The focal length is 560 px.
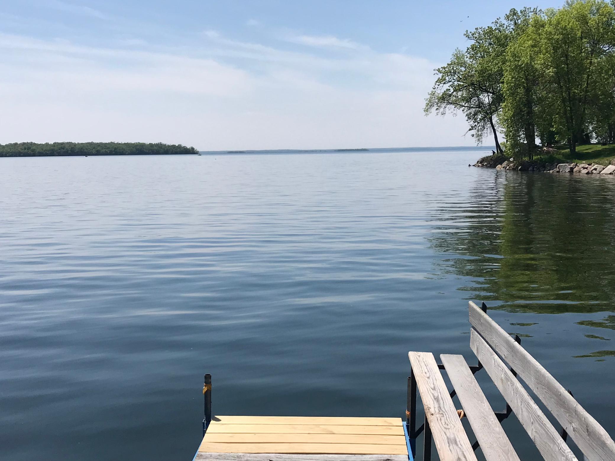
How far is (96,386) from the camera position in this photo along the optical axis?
24.9 feet

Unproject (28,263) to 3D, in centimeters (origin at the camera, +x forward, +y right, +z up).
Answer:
(1673, -838, -98)

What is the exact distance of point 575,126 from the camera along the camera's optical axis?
61.2 m

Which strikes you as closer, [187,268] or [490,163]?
[187,268]

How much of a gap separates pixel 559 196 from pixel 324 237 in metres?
20.2

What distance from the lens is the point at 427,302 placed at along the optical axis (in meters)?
11.4

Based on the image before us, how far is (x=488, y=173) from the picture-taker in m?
63.3

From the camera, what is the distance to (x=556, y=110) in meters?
62.2

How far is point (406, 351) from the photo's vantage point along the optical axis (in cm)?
871

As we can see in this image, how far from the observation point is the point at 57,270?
15.5m

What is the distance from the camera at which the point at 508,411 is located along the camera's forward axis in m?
5.32

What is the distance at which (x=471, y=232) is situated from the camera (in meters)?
21.1

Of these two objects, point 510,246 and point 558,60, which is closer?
point 510,246

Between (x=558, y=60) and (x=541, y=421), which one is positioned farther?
(x=558, y=60)

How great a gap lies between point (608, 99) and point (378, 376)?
211 feet

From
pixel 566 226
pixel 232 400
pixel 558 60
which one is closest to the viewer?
pixel 232 400

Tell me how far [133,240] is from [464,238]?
1183 cm

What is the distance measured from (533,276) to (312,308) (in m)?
5.89

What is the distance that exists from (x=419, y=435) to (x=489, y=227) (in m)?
17.0

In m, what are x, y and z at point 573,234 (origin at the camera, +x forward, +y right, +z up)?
(19.80, 9.43, -0.15)

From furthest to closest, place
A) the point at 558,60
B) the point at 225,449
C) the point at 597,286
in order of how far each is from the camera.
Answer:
1. the point at 558,60
2. the point at 597,286
3. the point at 225,449

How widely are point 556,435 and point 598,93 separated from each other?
2619 inches

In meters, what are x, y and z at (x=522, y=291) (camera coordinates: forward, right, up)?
(12.16, 4.68, -1.33)
